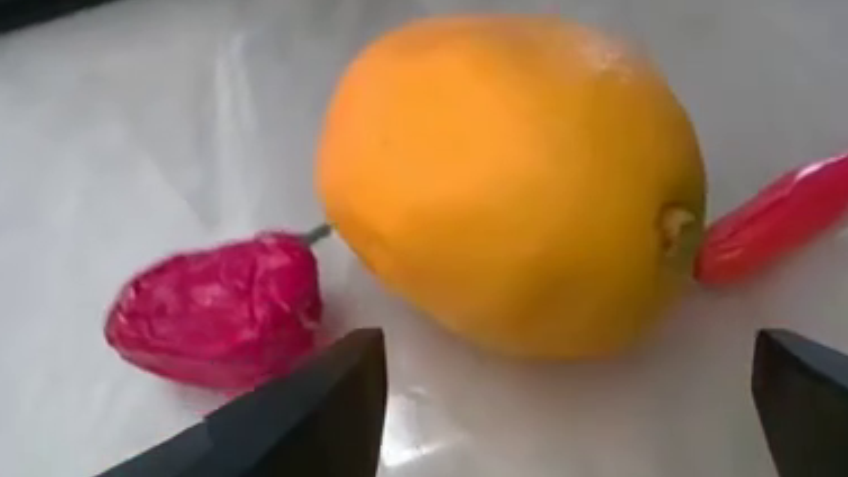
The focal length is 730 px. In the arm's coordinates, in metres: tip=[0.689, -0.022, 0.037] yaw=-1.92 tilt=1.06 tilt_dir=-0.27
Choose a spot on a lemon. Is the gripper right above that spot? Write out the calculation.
Lemon: pixel (511, 181)
Where the gripper would land: (590, 450)
Offset right in the image ≈ -0.008 m
Offset up in the image ≈ 0.018 m
Image right, in the arm's axes = (cos(yaw), sin(yaw)) = (cos(-1.92), sin(-1.92)) = (-0.342, -0.940)
Image up, in the arm's axes = (-sin(yaw), cos(yaw)) = (0.940, -0.342)
Move = offset right * image right + offset up * image up = -0.008 * (-0.342, -0.940) + 0.018 * (0.940, -0.342) = (0.020, 0.001) m
Target = tip + move = (0.689, -0.022) + (0.020, 0.001) = (0.709, -0.021) m
Distance to move = sqrt(0.020^2 + 0.001^2) = 0.02002 m
Lined up (within 0.02 m)? 0.02002 >= 0.02, so no
